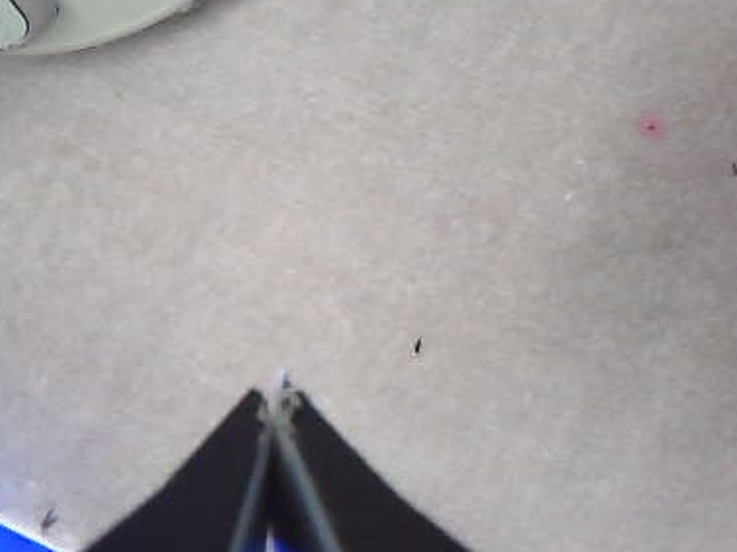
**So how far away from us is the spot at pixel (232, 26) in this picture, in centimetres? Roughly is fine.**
38 cm.

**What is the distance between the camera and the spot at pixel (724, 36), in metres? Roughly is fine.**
About 0.39 m.

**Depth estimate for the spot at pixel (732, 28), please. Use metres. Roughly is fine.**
That's 0.39 m.

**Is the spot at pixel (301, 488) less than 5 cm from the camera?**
nope

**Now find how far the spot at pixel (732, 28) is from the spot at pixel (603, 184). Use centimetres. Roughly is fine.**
Just about 9 cm.

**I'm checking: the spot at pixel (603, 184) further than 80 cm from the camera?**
nope

